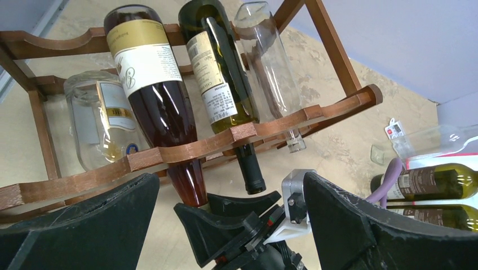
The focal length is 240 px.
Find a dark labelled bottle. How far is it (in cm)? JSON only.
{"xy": [447, 181], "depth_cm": 46.9}
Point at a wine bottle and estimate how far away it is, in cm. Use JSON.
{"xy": [136, 39], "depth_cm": 28.3}
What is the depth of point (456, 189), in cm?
46.0
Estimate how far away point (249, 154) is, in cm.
35.2
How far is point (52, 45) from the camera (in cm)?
29.6
